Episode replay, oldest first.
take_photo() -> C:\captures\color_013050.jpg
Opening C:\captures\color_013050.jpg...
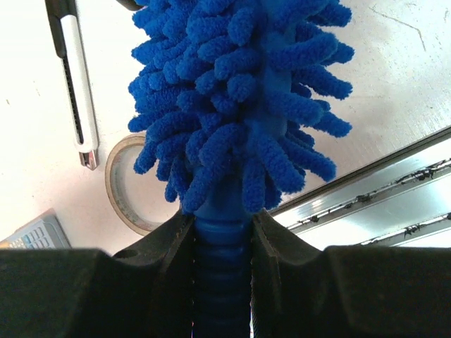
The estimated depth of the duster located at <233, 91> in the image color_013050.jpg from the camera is 9 centimeters.
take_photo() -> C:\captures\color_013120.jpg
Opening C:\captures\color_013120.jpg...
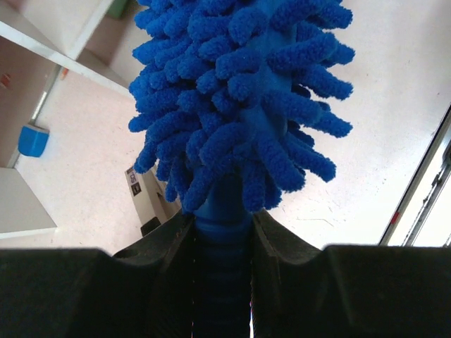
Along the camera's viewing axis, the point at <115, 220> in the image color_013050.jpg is 28 centimeters out.
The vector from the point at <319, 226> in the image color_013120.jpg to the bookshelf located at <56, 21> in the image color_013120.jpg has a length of 35 centimeters.
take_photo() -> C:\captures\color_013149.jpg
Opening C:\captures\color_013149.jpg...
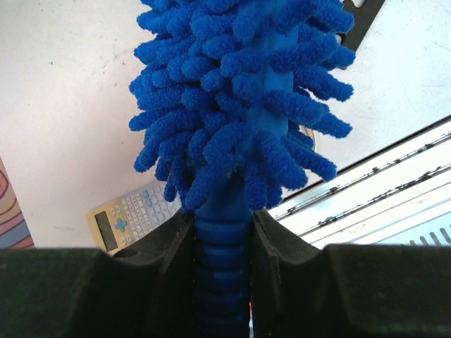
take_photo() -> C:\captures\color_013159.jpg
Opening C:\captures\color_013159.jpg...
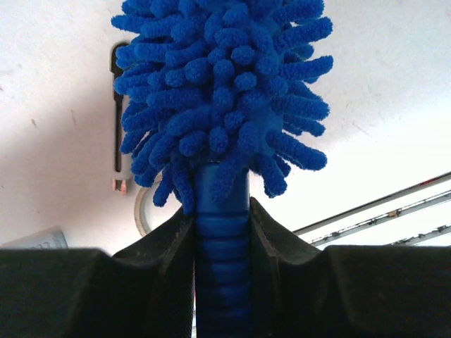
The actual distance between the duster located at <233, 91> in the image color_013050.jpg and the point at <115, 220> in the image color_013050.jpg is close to 24 centimeters.
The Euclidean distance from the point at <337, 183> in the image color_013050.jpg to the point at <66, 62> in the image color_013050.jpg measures 25 centimeters.
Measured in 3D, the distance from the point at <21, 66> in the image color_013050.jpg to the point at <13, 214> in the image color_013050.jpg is 19 centimeters.
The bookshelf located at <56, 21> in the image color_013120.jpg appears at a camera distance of 29 centimeters.
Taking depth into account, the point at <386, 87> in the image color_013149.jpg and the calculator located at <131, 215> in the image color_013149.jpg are 37 centimeters apart.
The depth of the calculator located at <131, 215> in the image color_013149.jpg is 40 centimeters.
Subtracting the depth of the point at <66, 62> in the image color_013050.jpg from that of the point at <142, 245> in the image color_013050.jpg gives -16 centimeters.
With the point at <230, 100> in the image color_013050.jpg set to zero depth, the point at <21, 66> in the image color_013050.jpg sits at 20 centimeters.
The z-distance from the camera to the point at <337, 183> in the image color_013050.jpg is 18 centimeters.
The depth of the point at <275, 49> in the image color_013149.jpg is 9 centimeters.
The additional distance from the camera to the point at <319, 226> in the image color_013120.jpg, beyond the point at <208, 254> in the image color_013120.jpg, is 18 centimeters.
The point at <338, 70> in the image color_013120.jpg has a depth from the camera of 30 centimeters.
